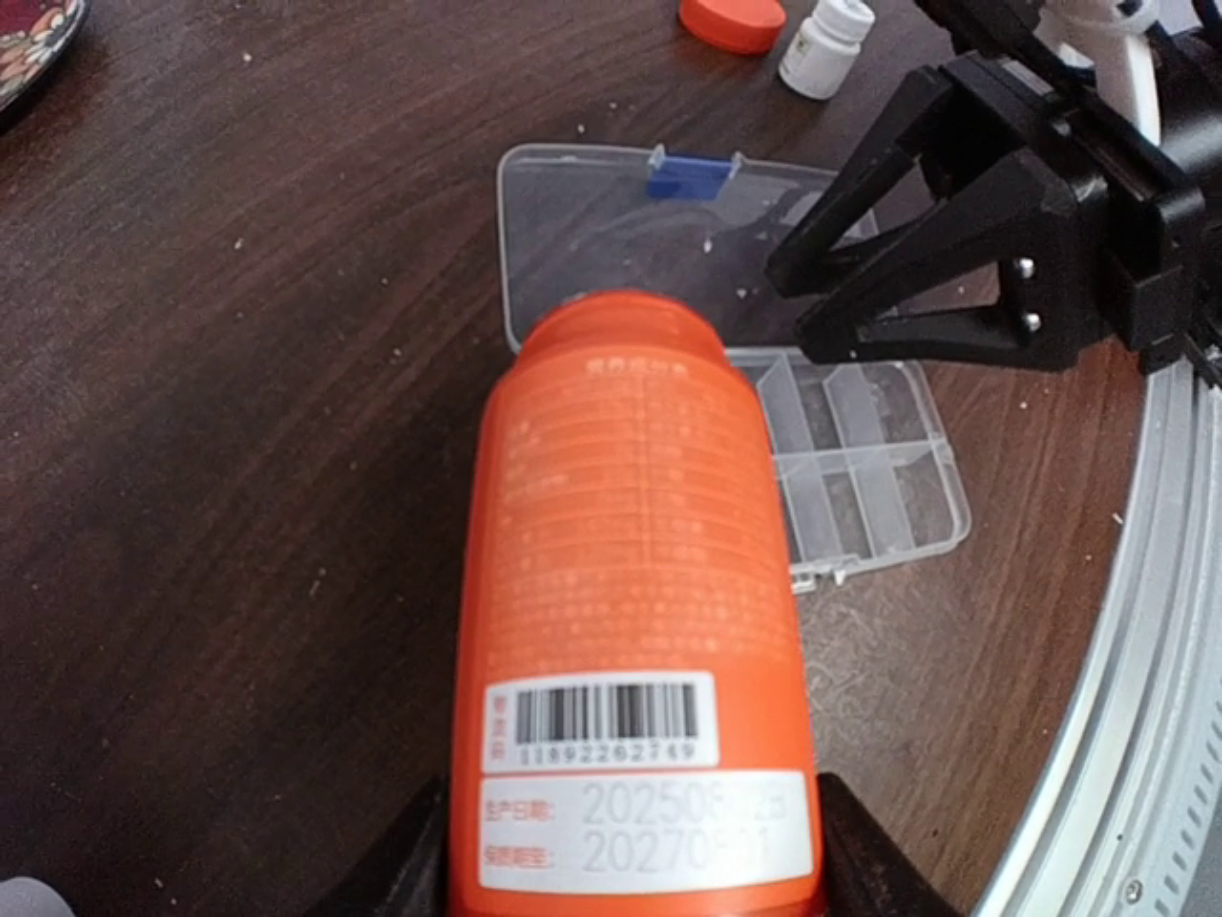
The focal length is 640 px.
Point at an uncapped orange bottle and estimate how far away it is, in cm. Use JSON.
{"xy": [631, 631], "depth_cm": 7.0}
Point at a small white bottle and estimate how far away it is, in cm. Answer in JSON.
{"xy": [827, 42], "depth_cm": 23.2}
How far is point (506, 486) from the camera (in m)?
0.086
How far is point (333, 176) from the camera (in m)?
0.187
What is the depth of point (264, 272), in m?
0.170
